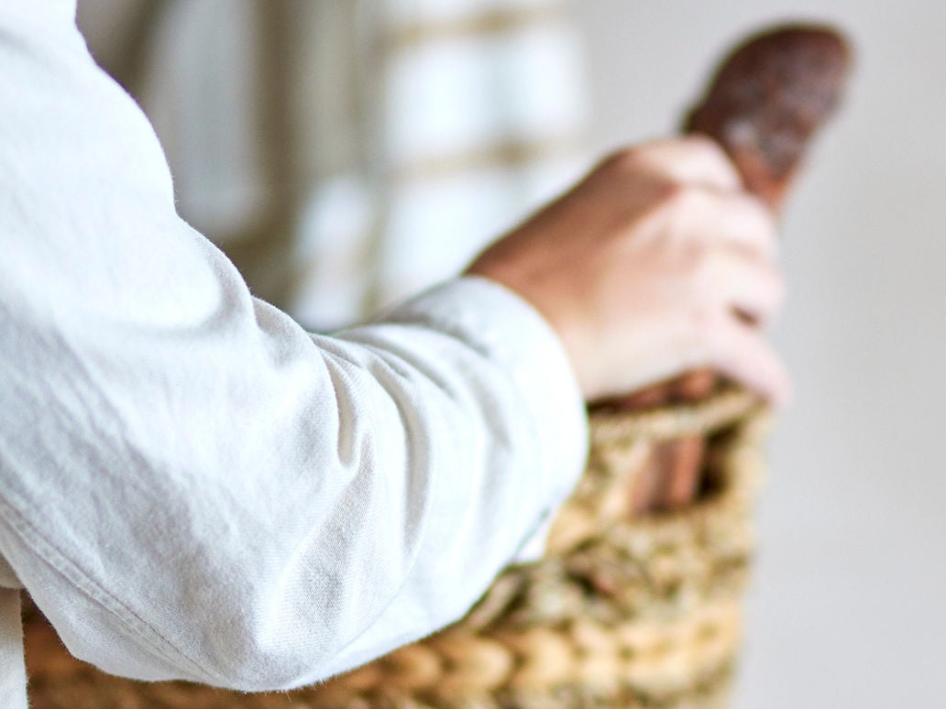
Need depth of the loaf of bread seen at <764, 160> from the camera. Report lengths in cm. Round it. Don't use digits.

One hundred eleven centimetres.

